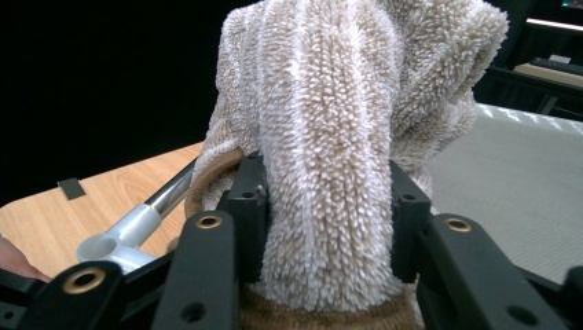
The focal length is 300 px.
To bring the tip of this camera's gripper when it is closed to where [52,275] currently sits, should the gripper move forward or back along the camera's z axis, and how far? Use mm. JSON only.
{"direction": "forward", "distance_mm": 184}

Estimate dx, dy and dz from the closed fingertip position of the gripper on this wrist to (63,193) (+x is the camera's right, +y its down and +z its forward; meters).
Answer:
(-0.315, 0.032, 0.287)

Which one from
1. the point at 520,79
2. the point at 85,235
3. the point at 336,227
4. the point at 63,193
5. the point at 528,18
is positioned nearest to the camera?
the point at 336,227

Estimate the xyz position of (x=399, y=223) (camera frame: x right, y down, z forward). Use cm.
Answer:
(2.7, 1.5, 7.4)

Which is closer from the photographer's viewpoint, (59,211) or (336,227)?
(336,227)

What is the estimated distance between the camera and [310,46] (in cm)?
7.8

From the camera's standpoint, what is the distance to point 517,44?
4.290 feet

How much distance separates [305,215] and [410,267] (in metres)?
0.030

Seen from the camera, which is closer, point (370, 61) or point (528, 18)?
point (370, 61)

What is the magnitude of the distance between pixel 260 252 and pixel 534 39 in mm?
1703

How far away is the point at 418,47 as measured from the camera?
86mm

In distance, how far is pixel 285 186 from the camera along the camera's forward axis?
0.247ft

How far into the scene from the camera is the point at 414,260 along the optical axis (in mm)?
75

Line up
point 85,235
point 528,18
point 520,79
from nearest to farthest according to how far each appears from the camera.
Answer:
point 85,235 → point 520,79 → point 528,18

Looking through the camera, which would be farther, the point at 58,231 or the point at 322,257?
the point at 58,231

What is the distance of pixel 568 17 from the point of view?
4.011 ft

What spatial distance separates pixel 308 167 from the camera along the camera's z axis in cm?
7.3

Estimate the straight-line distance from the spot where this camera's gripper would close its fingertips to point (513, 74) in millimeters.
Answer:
1130

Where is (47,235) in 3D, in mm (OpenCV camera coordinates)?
(-276, 81, 336)

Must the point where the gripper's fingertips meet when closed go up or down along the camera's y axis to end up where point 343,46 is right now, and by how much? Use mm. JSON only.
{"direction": "up", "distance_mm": 38}

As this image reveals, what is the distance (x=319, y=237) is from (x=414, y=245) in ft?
0.080

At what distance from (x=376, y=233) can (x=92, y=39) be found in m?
1.050

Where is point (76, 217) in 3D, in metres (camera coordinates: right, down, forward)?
(-0.263, 0.065, 0.364)

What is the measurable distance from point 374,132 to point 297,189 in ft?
0.080

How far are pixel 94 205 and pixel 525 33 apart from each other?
5.485 ft

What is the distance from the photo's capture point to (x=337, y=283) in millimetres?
72

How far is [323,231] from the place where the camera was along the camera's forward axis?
72mm
